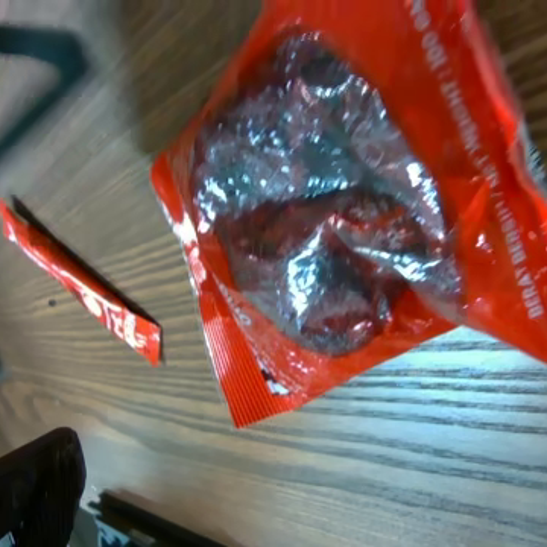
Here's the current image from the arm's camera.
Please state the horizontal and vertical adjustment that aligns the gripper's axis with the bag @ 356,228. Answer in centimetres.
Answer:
Right: 0.8 cm, up: 3.4 cm
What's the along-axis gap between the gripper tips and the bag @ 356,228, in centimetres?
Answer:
3.3 cm
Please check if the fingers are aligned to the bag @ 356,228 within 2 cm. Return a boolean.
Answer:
False
